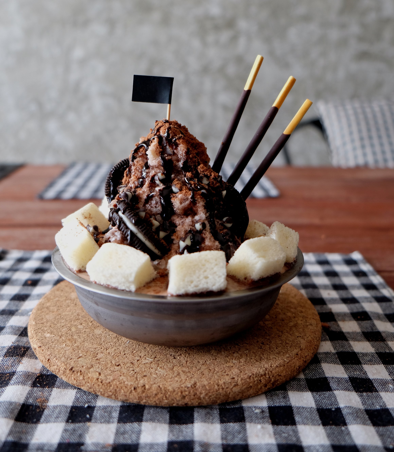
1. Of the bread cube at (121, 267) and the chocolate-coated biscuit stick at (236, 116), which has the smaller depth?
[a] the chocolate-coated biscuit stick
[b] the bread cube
[b] the bread cube
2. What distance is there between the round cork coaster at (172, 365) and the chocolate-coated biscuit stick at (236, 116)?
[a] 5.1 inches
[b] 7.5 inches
[b] 7.5 inches
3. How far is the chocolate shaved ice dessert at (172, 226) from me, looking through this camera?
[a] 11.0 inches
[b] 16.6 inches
[b] 16.6 inches
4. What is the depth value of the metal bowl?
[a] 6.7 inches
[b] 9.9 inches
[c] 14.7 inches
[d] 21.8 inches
[c] 14.7 inches
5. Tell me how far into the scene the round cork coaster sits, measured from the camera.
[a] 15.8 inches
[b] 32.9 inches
[a] 15.8 inches
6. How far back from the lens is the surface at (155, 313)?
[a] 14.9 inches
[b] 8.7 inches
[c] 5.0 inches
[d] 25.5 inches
[a] 14.9 inches
